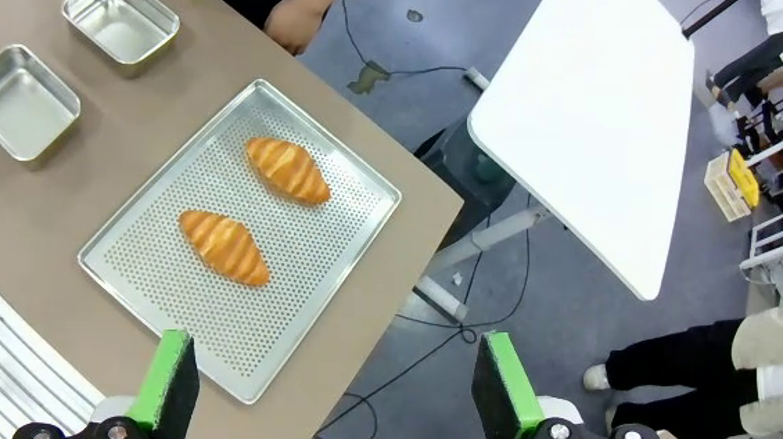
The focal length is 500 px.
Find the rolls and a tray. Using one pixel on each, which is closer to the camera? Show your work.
Rolls: pixel (223, 247), depth: about 64.9 cm
Tray: pixel (312, 269), depth: about 72.6 cm
Compare the depths: 64.9 < 72.6
Closer to the camera: rolls
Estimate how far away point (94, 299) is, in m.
0.609
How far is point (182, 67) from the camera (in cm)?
76.8
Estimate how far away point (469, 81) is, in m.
2.207
